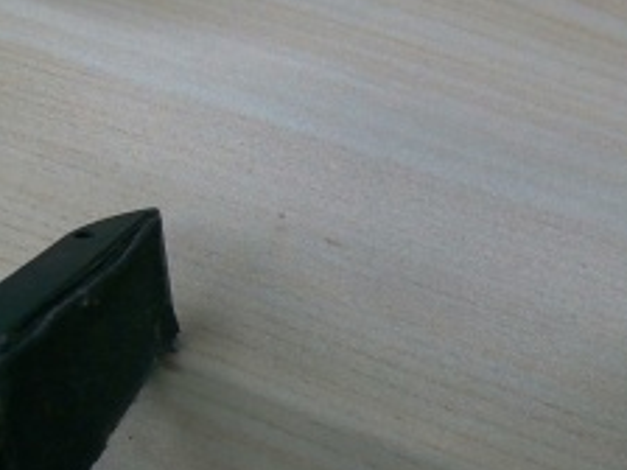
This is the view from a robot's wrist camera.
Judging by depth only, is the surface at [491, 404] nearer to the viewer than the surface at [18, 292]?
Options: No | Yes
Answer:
No
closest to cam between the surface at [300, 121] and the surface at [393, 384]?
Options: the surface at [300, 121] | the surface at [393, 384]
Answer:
the surface at [393, 384]
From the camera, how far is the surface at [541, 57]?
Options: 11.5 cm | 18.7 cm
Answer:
11.5 cm
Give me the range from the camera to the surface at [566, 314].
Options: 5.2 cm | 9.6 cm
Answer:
9.6 cm
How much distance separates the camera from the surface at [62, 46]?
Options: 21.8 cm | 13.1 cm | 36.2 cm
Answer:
13.1 cm
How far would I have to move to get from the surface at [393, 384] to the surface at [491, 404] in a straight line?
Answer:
1.5 cm.
